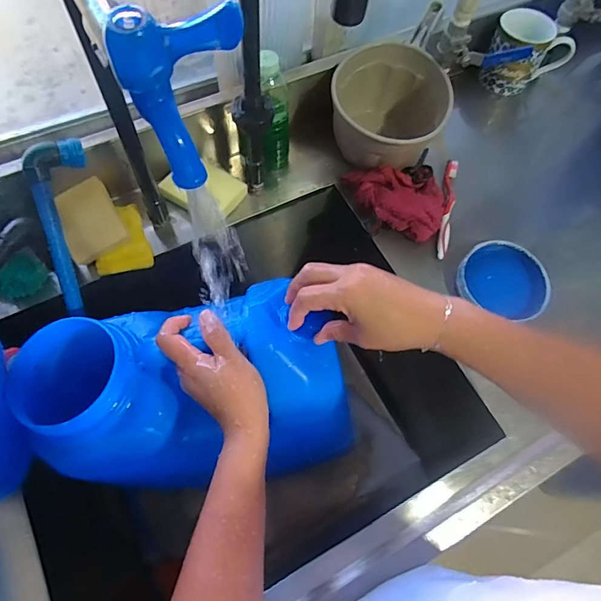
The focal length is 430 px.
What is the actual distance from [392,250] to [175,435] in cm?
38.7

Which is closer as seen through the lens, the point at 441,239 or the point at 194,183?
the point at 194,183

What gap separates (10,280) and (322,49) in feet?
1.91

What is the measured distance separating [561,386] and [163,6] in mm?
653

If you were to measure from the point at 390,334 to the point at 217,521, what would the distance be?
0.20 meters

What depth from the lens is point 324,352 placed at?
1.390ft

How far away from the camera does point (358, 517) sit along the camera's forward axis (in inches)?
33.27

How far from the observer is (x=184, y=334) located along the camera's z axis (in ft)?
1.36

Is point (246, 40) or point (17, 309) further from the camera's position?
point (17, 309)

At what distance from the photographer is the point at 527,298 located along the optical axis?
1.952ft

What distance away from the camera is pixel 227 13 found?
200mm

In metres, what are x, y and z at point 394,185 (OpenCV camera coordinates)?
(0.139, -0.170, 0.641)

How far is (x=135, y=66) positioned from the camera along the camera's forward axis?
213 millimetres

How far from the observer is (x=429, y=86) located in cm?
65.6

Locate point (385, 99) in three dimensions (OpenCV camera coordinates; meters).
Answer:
(0.137, -0.325, 0.700)

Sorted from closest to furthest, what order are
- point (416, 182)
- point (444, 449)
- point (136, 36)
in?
point (136, 36)
point (416, 182)
point (444, 449)

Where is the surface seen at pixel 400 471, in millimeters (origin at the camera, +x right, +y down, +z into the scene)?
(198, 337, 855)

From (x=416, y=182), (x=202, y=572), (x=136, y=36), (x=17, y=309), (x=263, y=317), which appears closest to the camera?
(x=136, y=36)

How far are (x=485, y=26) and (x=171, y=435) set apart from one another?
0.78 meters

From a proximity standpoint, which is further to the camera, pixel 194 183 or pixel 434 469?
pixel 434 469

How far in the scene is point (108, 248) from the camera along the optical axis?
0.58 metres

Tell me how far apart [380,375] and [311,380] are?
1.620 ft

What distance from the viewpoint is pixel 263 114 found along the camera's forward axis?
1.748ft
